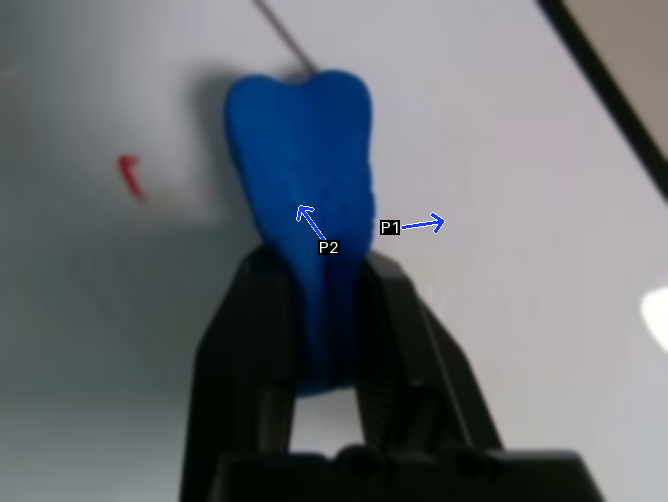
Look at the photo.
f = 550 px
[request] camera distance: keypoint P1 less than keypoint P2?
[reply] No.
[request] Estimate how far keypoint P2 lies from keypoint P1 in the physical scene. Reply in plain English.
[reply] As the crow flies, keypoint P1 to keypoint P2 is 6.6 centimetres.
